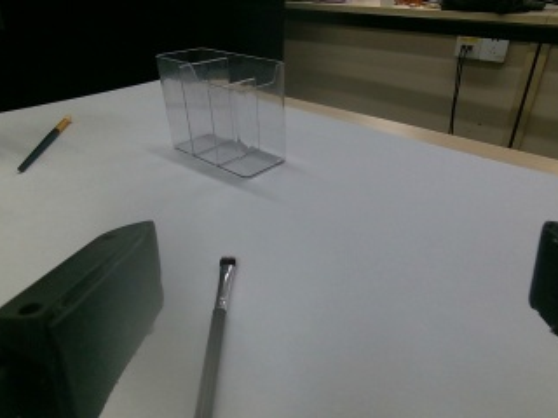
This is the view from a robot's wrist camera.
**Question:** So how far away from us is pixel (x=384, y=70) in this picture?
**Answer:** ~1544mm

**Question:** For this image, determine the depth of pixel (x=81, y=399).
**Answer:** ~62mm

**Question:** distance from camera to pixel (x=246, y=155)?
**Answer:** ~367mm

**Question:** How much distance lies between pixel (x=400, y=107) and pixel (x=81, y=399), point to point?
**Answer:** ~1667mm

